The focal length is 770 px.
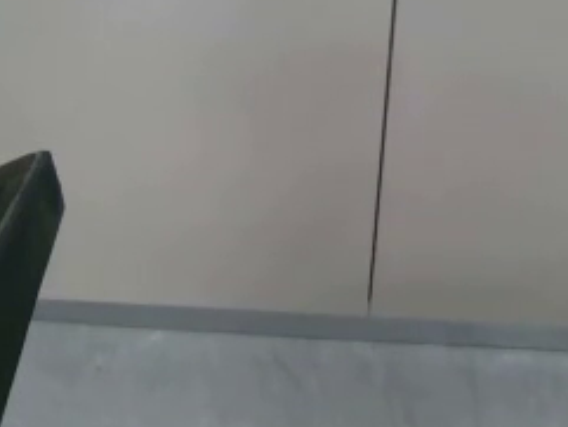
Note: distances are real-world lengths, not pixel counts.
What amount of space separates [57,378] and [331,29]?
1.681ft

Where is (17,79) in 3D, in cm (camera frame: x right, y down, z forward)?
(-20.7, -10.3, 58.4)

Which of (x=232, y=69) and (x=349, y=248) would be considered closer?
(x=232, y=69)

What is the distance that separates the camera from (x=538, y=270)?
0.683 m

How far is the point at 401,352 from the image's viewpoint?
2.767 ft

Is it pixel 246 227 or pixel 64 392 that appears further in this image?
pixel 64 392

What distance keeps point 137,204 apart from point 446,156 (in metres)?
0.268

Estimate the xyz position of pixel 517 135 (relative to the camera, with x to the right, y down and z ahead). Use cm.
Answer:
(17.7, -5.9, 58.0)

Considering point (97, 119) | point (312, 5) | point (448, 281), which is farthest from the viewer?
point (448, 281)

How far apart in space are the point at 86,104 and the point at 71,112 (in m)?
0.014

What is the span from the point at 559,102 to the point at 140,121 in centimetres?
32.0

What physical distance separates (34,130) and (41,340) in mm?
335

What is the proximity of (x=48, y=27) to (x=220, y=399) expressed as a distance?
0.434 m

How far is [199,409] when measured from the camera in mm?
800

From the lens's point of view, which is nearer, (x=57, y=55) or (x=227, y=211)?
(x=57, y=55)

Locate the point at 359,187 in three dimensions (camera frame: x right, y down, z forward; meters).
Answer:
(0.061, -0.021, 0.633)

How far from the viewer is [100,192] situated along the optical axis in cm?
66.1

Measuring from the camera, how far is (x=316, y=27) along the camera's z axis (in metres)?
0.531

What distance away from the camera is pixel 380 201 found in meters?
0.644

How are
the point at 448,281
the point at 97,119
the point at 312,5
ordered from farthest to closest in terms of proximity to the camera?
1. the point at 448,281
2. the point at 97,119
3. the point at 312,5

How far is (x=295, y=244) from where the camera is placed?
68.8 cm

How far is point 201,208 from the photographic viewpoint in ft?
2.185

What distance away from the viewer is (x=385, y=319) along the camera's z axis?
2.480 ft
